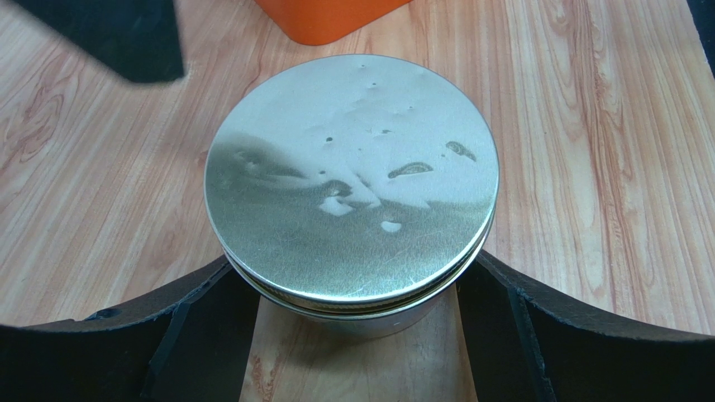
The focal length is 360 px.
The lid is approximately 7.8 cm in width.
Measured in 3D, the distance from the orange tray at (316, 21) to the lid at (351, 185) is 14.8 cm.
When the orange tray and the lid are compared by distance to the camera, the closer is the lid.
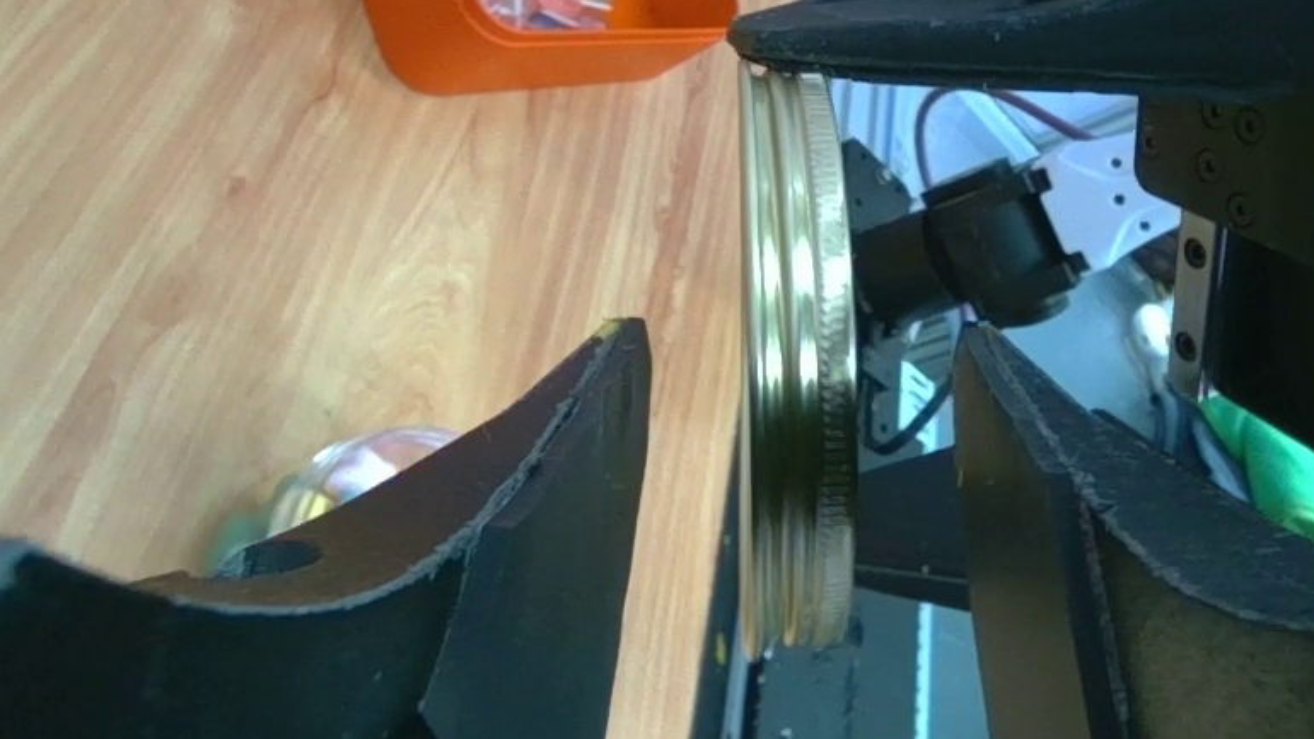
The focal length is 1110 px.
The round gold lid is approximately 1.2 cm in width.
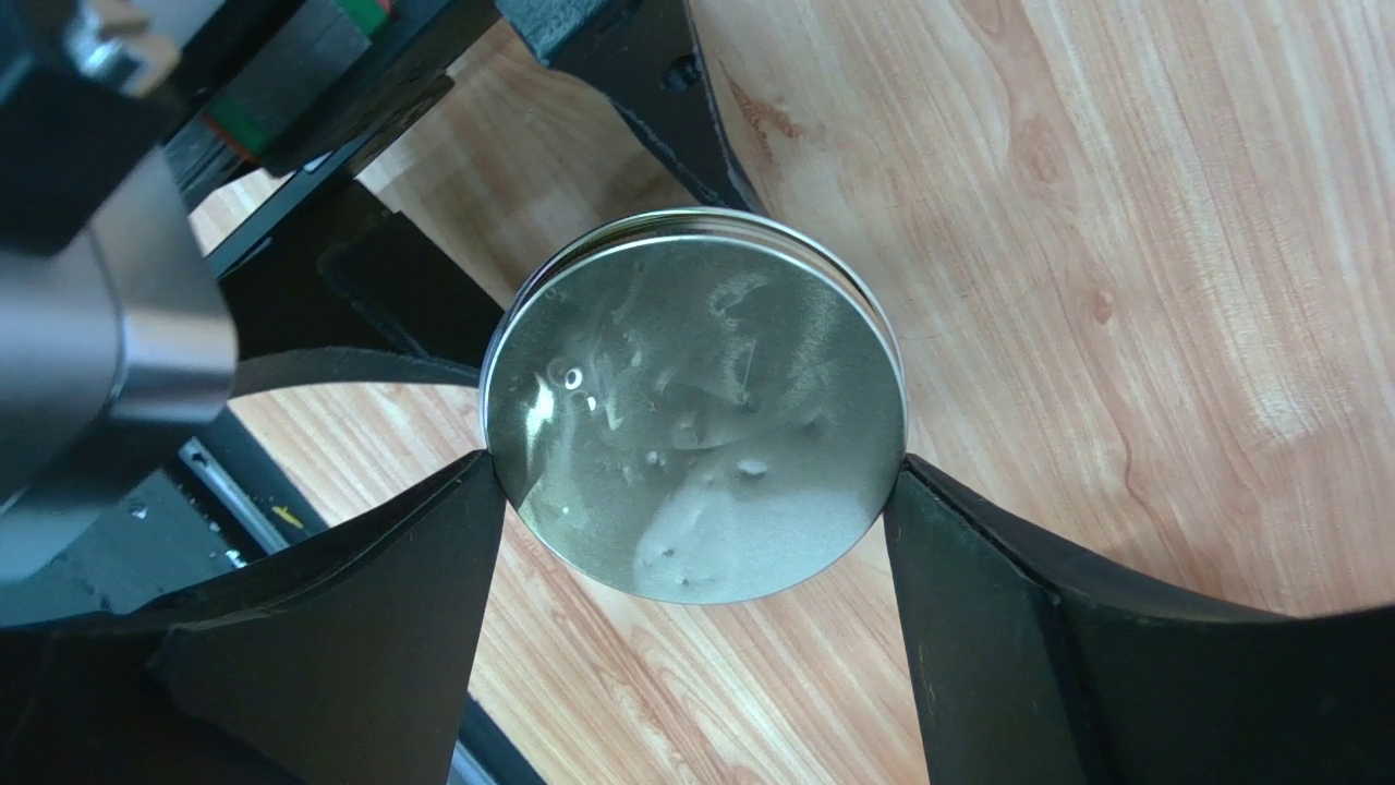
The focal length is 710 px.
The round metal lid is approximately 8.0 cm in width.
